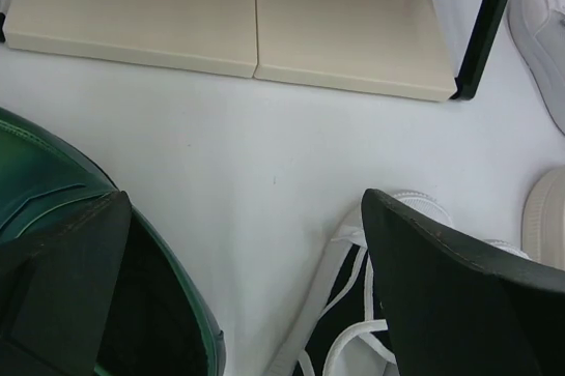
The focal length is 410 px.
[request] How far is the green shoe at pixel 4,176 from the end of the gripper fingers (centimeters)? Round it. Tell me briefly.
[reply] My estimate: 19 centimetres.
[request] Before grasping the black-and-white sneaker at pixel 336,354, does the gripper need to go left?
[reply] Nope.
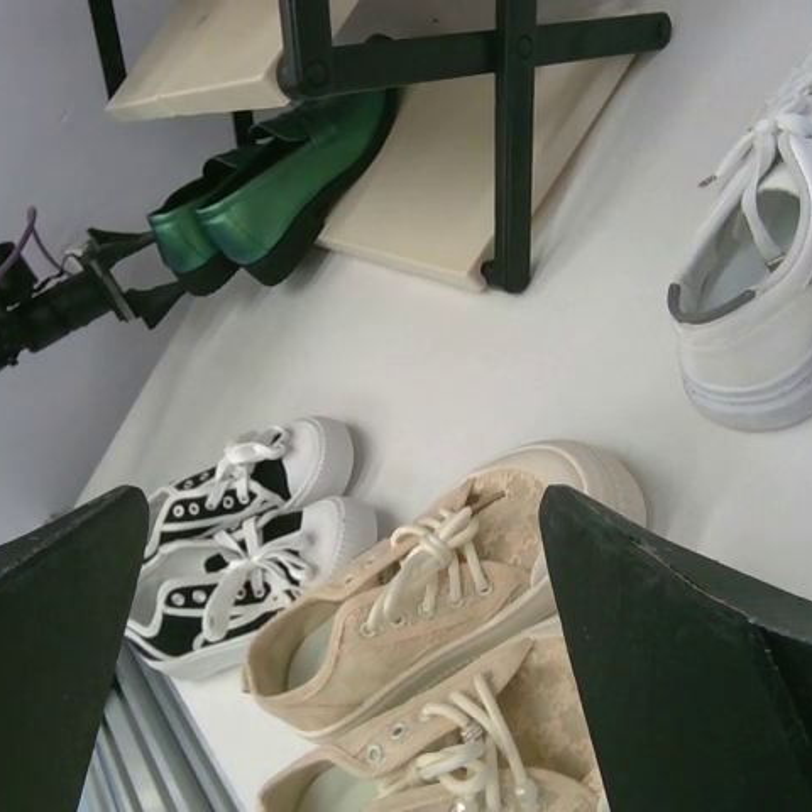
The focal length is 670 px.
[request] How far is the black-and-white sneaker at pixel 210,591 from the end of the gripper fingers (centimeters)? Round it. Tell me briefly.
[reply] My estimate: 35 centimetres.
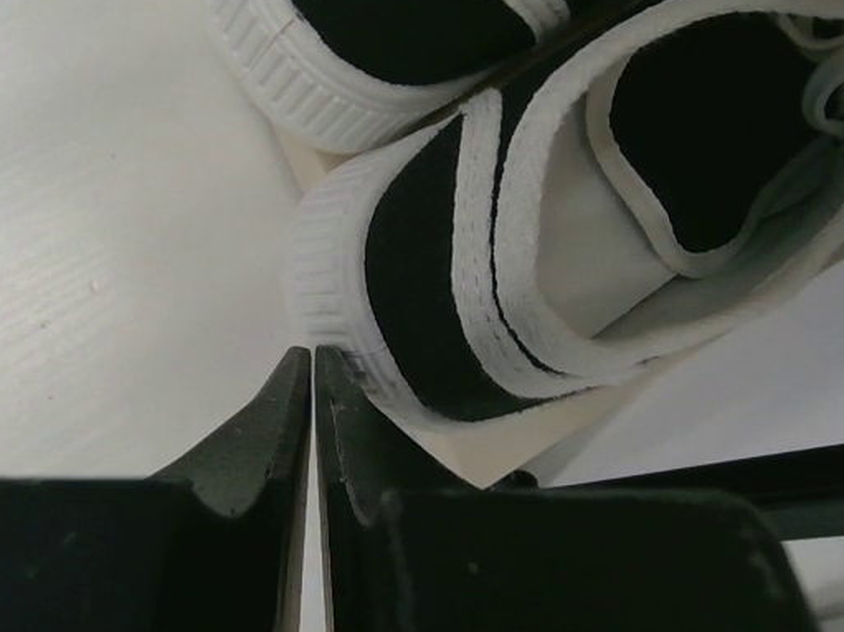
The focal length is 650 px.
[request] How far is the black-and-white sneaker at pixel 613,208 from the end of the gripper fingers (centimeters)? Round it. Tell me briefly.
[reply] My estimate: 9 centimetres.
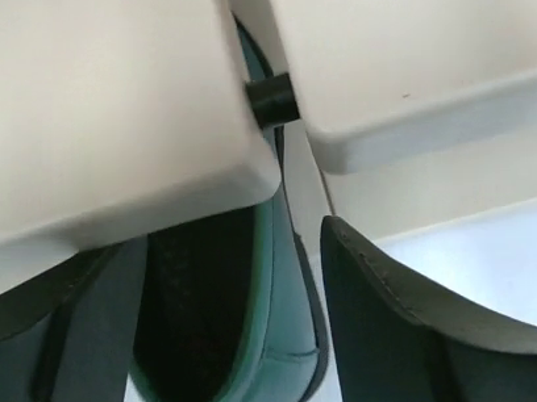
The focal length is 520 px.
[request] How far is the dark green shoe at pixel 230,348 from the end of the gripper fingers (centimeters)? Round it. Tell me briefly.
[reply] My estimate: 6 centimetres.
